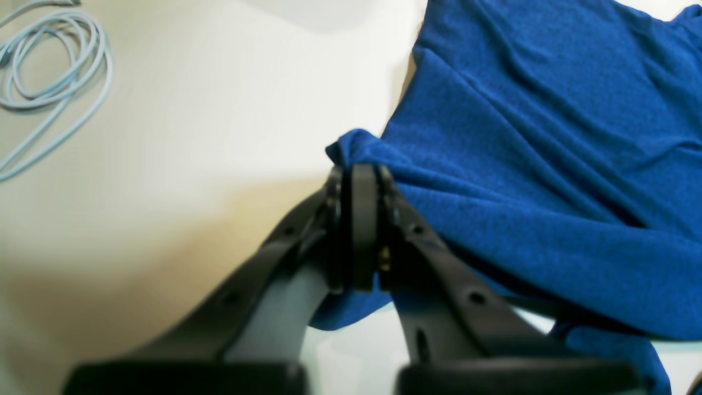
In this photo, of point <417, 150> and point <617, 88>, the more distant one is point <617, 88>.
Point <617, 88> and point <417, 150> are 20 cm apart.
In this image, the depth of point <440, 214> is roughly 19 cm.
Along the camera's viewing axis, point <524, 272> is 18 cm out.
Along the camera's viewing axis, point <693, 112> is 26 cm out.
